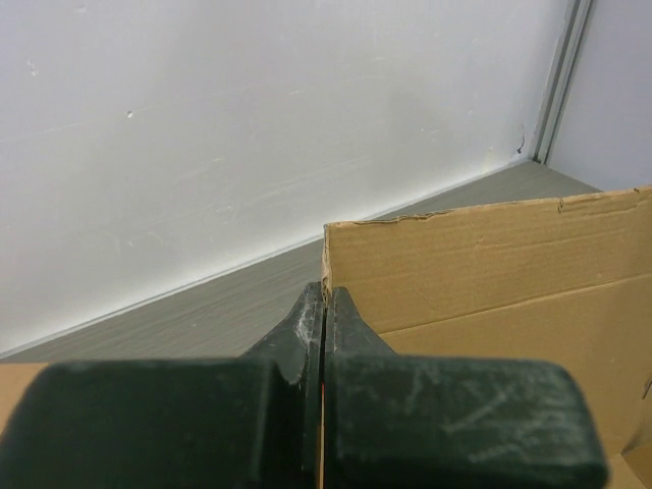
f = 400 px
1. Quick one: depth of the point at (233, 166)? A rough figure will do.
Roughly 52 centimetres
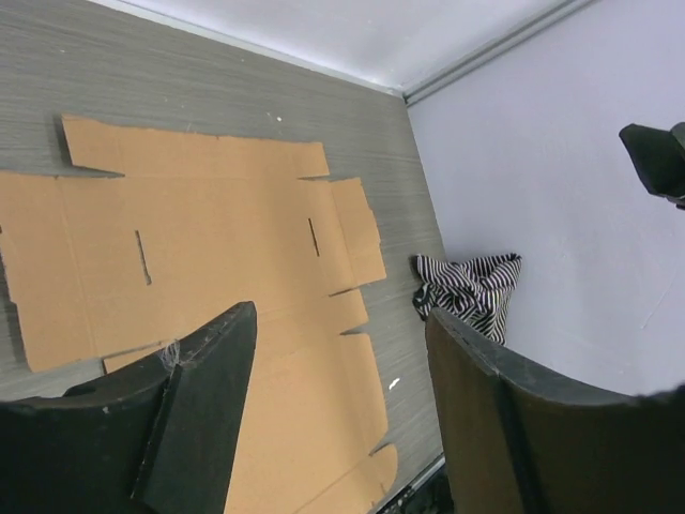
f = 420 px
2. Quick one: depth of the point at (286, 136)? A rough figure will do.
Roughly 64 centimetres
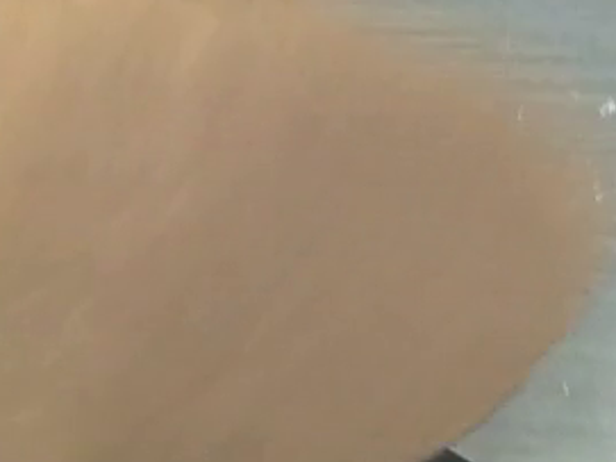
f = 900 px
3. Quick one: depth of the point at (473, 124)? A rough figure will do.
Roughly 28 centimetres
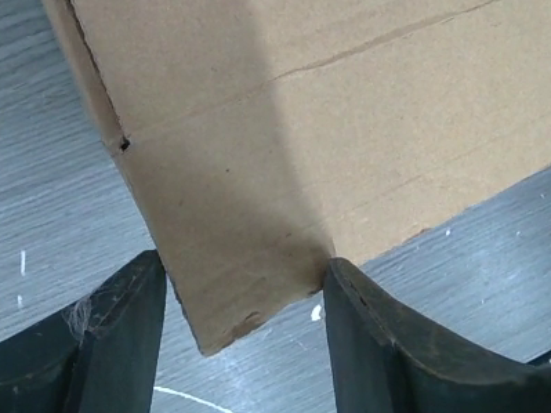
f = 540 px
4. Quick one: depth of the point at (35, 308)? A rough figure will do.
Roughly 21 centimetres
